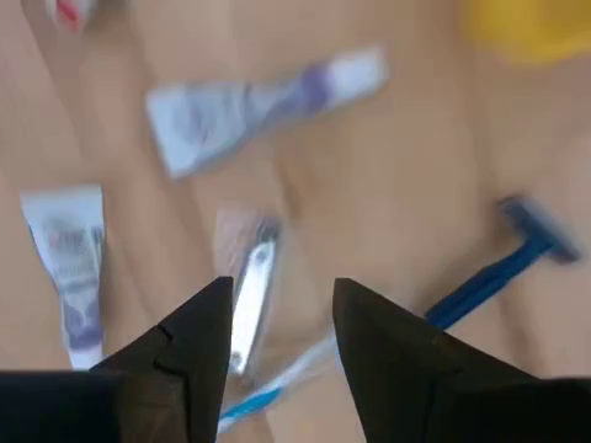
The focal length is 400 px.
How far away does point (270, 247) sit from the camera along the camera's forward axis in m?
0.197

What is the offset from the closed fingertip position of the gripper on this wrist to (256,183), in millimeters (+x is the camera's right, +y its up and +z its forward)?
(-18, 37, 80)

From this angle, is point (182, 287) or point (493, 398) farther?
point (182, 287)

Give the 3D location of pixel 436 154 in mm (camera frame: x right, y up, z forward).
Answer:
(62, 30, 184)

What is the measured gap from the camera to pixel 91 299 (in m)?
0.189

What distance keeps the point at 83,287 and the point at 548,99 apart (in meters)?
0.224

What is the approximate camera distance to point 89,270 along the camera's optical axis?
188mm

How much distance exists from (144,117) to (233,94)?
44 millimetres

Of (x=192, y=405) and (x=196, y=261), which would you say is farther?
(x=196, y=261)

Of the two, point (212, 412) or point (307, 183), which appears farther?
point (307, 183)

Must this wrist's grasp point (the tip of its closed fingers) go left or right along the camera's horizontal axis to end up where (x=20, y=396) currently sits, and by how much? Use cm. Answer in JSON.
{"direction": "left", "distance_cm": 2.3}

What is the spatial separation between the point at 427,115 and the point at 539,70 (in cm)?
4.6

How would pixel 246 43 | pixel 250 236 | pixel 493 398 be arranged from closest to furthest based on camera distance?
pixel 493 398, pixel 246 43, pixel 250 236

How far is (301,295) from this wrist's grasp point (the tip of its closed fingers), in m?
0.095

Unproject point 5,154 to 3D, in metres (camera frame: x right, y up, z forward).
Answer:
(-0.148, 0.035, 0.190)

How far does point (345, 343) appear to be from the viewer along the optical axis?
0.097m

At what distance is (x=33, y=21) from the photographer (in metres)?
0.174

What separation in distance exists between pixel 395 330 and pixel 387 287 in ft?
0.416

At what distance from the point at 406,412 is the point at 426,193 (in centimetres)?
13.3

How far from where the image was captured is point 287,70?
0.580 ft

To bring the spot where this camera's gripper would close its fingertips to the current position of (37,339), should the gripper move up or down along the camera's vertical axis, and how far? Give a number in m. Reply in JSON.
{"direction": "down", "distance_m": 0.049}

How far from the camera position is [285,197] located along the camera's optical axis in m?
0.191

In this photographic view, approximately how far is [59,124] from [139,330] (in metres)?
0.115

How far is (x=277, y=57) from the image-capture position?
6.91 inches

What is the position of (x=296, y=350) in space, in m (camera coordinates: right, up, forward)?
(0.000, -0.067, 0.211)

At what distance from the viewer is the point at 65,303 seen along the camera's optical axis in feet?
0.605

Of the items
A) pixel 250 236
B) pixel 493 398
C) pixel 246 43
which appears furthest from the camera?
pixel 250 236
